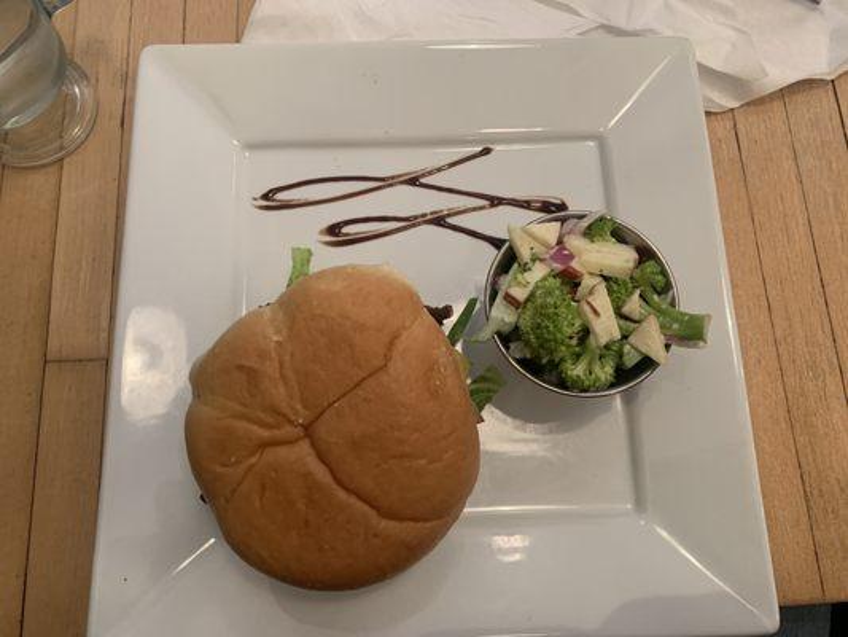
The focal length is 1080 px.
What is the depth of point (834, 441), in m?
0.465
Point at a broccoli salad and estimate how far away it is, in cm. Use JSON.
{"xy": [586, 306], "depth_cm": 40.8}
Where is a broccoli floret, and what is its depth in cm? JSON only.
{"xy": [549, 320], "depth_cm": 40.6}
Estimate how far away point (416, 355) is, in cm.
38.3
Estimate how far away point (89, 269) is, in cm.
48.2
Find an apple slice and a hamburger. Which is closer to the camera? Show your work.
Apple slice: at (603, 257), depth ≈ 41.9 cm
Hamburger: at (333, 432), depth ≈ 37.3 cm
Depths: 37.3 < 41.9
Answer: hamburger
